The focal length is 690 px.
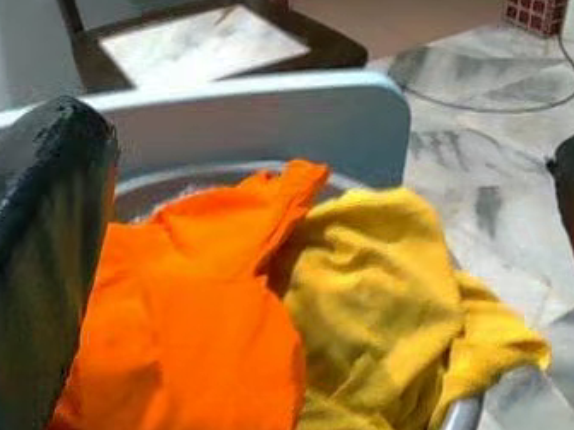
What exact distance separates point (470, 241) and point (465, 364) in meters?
0.91

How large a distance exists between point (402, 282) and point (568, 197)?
0.30 metres

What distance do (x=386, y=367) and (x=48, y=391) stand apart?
319 mm

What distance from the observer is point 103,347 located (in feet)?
1.10

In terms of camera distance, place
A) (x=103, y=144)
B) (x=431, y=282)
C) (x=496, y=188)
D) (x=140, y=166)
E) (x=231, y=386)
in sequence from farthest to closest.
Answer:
(x=496, y=188) > (x=140, y=166) > (x=431, y=282) > (x=231, y=386) > (x=103, y=144)

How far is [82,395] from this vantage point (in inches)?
12.59

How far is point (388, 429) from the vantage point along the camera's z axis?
37.8 cm

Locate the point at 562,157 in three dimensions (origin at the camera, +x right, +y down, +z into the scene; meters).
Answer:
(0.042, -0.009, 0.104)

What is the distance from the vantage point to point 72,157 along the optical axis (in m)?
0.08

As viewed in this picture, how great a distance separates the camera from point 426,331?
388 mm

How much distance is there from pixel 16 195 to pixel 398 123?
507 millimetres

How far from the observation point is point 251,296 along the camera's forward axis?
1.208ft

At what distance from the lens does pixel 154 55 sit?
1.04m

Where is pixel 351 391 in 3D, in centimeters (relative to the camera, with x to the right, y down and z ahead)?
(3.4, 9.3, 38.0)

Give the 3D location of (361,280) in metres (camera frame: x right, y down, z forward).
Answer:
(0.041, 0.036, 0.392)

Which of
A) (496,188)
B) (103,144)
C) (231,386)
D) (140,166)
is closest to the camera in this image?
(103,144)

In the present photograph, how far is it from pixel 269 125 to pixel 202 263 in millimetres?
183

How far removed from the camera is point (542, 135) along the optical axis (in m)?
1.47

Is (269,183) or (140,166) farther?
(140,166)

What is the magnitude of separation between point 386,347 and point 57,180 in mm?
331

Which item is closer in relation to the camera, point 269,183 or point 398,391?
point 398,391

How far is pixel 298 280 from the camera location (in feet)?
1.27

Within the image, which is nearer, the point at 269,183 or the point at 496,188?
the point at 269,183
